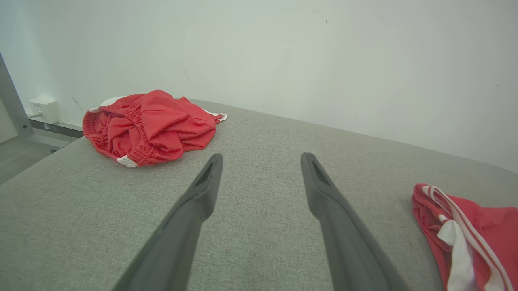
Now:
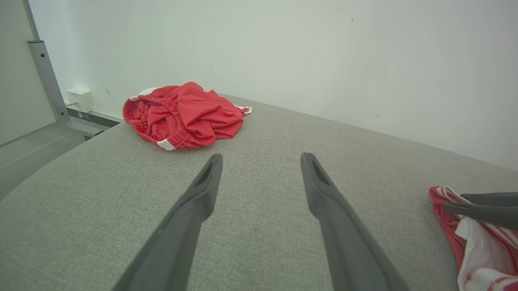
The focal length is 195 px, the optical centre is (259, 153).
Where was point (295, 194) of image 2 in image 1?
[271, 208]
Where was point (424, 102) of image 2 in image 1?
[399, 101]
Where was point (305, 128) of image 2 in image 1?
[283, 134]
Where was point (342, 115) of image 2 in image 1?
[321, 117]
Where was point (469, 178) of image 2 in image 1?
[445, 176]
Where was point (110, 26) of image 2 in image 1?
[74, 30]
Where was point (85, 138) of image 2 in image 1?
[52, 152]
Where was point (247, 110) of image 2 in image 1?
[221, 117]
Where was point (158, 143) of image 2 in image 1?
[118, 160]
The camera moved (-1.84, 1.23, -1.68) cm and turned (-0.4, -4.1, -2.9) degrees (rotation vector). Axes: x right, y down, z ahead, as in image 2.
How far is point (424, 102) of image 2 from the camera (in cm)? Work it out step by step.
Match in image 1: (399, 101)
Lens distortion: too large to triangulate
Depth ≈ 58.7 cm
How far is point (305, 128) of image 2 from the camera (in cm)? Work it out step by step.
Match in image 1: (283, 134)
Lens distortion: small
Corrected for the turn = (283, 134) rotated by (0.4, 4.1, 2.9) degrees = (298, 134)
Disparity in x = 298 - 305 = -7 px, too small to triangulate
Depth ≈ 40.2 cm
